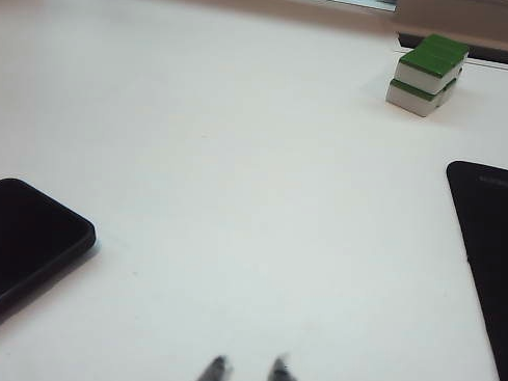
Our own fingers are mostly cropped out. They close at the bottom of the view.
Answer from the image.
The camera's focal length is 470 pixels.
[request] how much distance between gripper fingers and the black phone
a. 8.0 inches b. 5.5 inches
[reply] a
